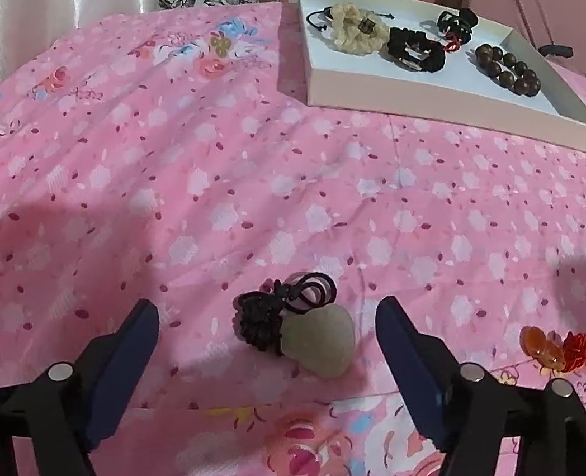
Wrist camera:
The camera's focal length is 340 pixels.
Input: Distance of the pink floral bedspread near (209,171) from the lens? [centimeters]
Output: Estimated at 19.7 centimeters.
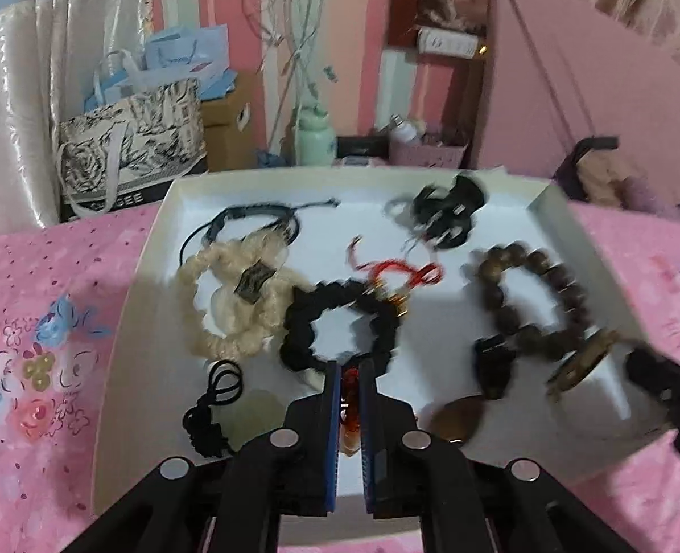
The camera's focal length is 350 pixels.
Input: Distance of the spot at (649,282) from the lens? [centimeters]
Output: Estimated at 23.9 centimeters.
